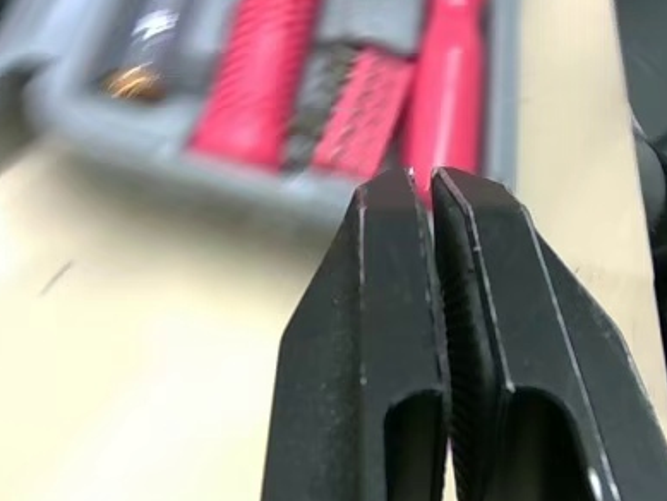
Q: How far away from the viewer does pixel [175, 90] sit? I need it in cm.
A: Its depth is about 17.9 cm.
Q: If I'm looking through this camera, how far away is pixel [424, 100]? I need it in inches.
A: It's about 7.5 in away.
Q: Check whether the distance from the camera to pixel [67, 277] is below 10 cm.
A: no
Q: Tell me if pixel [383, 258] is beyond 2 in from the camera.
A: yes
